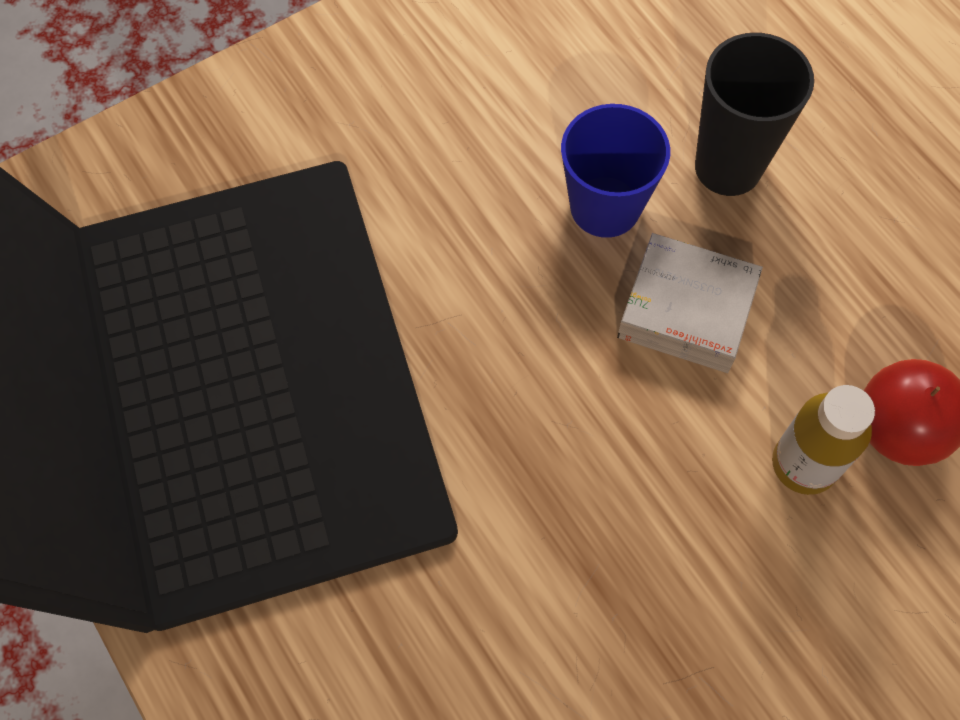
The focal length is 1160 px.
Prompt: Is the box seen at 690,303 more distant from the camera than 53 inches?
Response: No.

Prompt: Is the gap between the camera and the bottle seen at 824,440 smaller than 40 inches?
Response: Yes.

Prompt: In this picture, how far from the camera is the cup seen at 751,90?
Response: ~32.7 inches.

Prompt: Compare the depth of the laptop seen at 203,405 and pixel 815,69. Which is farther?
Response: Pixel 815,69.

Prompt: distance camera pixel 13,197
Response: ~29.9 inches.

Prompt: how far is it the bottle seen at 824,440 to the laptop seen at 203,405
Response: ~16.0 inches.

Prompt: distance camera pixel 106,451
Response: ~29.6 inches.

